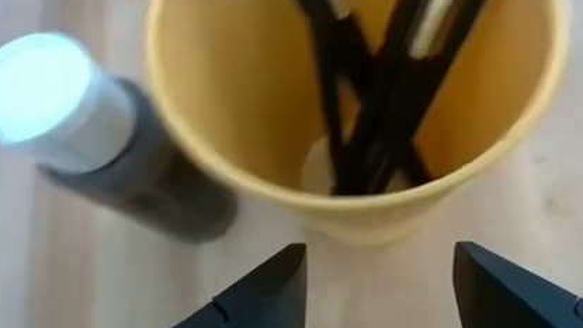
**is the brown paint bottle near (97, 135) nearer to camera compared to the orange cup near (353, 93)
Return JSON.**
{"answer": true}

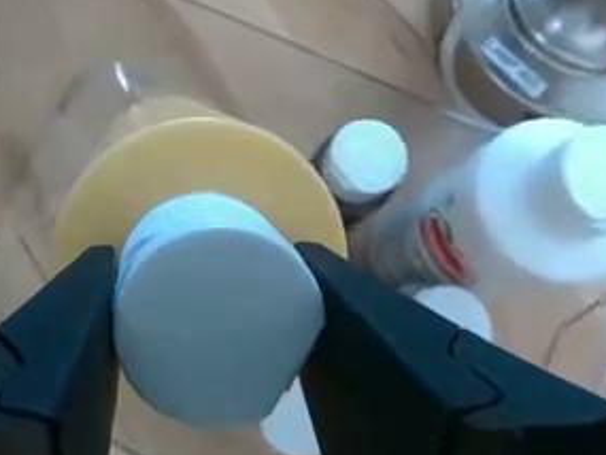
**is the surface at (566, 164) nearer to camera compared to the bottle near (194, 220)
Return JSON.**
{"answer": false}

